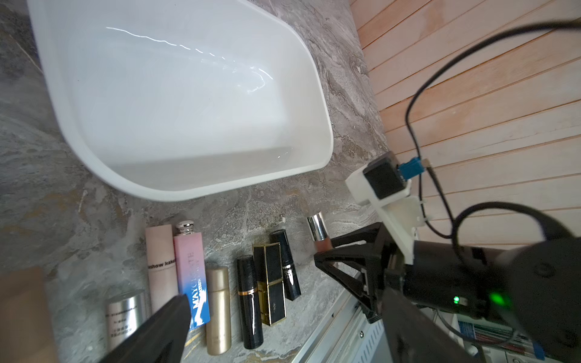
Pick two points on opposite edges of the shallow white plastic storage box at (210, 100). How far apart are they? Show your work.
Actual size: about 23.5 cm
Endpoints: (51, 100), (325, 100)
Size in the image = 325 - 51 = 274 px
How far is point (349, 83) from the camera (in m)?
0.482
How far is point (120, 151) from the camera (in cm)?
15.8
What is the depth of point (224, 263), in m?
0.200
